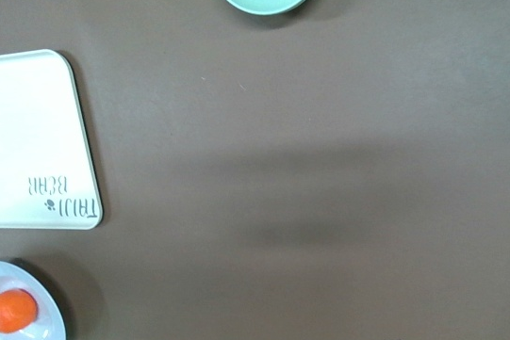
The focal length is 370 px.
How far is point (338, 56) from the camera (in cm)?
42.4
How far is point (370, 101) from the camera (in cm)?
42.9
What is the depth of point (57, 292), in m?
0.651
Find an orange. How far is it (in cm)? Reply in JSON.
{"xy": [16, 304], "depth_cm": 62.6}
